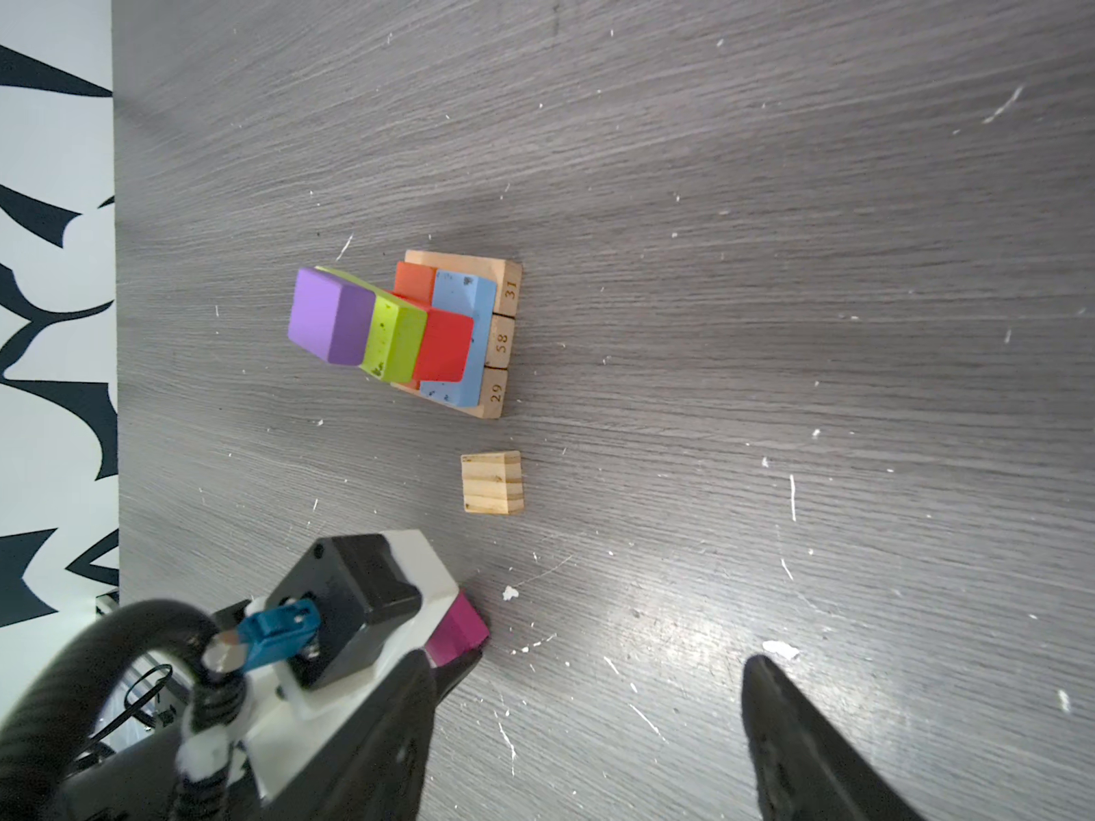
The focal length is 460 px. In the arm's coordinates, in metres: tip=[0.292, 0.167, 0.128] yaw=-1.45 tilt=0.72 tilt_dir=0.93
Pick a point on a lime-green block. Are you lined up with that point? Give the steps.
Lime-green block: at (398, 320)
Going straight down, the gripper lands at: (732, 544)
Gap right in the picture ≈ -0.108 m
Gap up in the picture ≈ 0.086 m
Picture right, in the arm's axes = (cos(yaw), sin(yaw)) = (cos(-1.45), sin(-1.45)) = (0.121, -0.993)
Picture up, in the arm's axes = (-sin(yaw), cos(yaw)) = (0.993, 0.121)
Move = gap right × picture right + gap up × picture up = -0.108 × (0.121, -0.993) + 0.086 × (0.993, 0.121) = (0.072, 0.118) m
Target = tip + move = (0.292, 0.167) + (0.072, 0.118) = (0.364, 0.285) m
Length of the move = √(0.072² + 0.118²) = 0.138 m
Lined up (within 0.02 m)? 0.138 ≥ 0.02, so no
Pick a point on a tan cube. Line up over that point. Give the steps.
Tan cube: at (489, 471)
Going straight down, the gripper lands at: (732, 544)
Gap right in the picture ≈ -0.117 m
Gap up in the picture ≈ 0.024 m
Picture right, in the arm's axes = (cos(yaw), sin(yaw)) = (cos(-1.45), sin(-1.45)) = (0.121, -0.993)
Picture up, in the arm's axes = (-sin(yaw), cos(yaw)) = (0.993, 0.121)
Move = gap right × picture right + gap up × picture up = -0.117 × (0.121, -0.993) + 0.024 × (0.993, 0.121) = (0.010, 0.119) m
Target = tip + move = (0.292, 0.167) + (0.010, 0.119) = (0.302, 0.286) m
Length of the move = √(0.010² + 0.119²) = 0.119 m
Lined up before the move (within 0.02 m)? 0.119 ≥ 0.02, so no
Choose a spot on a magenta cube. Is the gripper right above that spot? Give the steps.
Magenta cube: at (462, 631)
Going straight down, the gripper lands at: (732, 544)
Gap right in the picture ≈ -0.136 m
Gap up in the picture ≈ -0.056 m
Picture right, in the arm's axes = (cos(yaw), sin(yaw)) = (cos(-1.45), sin(-1.45)) = (0.121, -0.993)
Picture up, in the arm's axes = (-sin(yaw), cos(yaw)) = (0.993, 0.121)
Move = gap right × picture right + gap up × picture up = -0.136 × (0.121, -0.993) + (-0.056) × (0.993, 0.121) = (-0.072, 0.128) m
Target = tip + move = (0.292, 0.167) + (-0.072, 0.128) = (0.220, 0.295) m
Length of the move = √((-0.072)² + 0.128²) = 0.147 m
Lined up (within 0.02 m)? 0.147 ≥ 0.02, so no
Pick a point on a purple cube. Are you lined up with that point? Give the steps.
Purple cube: at (330, 303)
Going straight down, the gripper lands at: (732, 544)
Gap right in the picture ≈ -0.125 m
Gap up in the picture ≈ 0.091 m
Picture right, in the arm's axes = (cos(yaw), sin(yaw)) = (cos(-1.45), sin(-1.45)) = (0.121, -0.993)
Picture up, in the arm's axes = (-sin(yaw), cos(yaw)) = (0.993, 0.121)
Move = gap right × picture right + gap up × picture up = -0.125 × (0.121, -0.993) + 0.091 × (0.993, 0.121) = (0.075, 0.135) m
Target = tip + move = (0.292, 0.167) + (0.075, 0.135) = (0.367, 0.302) m
Length of the move = √(0.075² + 0.135²) = 0.154 m
Lined up (within 0.02 m)? 0.154 ≥ 0.02, so no
